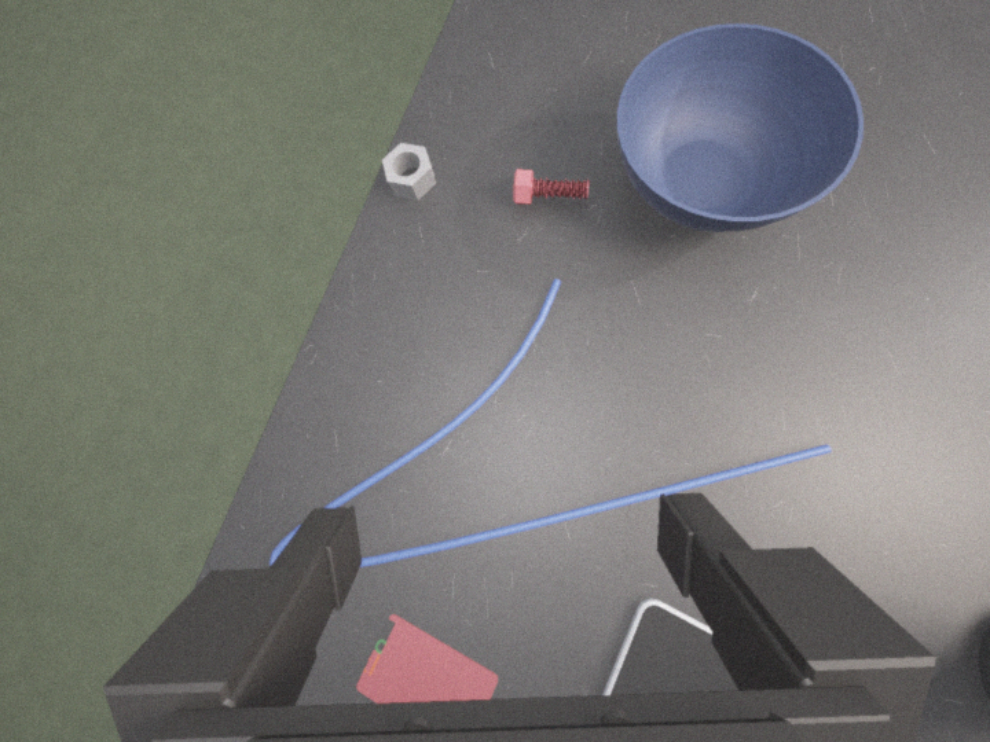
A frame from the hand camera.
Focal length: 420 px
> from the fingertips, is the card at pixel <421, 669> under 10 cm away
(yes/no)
no
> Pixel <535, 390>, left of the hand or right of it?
right
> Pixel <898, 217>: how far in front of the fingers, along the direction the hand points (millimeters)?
226 mm
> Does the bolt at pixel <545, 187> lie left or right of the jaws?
right
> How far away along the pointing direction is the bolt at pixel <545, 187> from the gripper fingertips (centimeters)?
24.9 cm
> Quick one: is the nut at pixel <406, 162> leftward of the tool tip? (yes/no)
yes
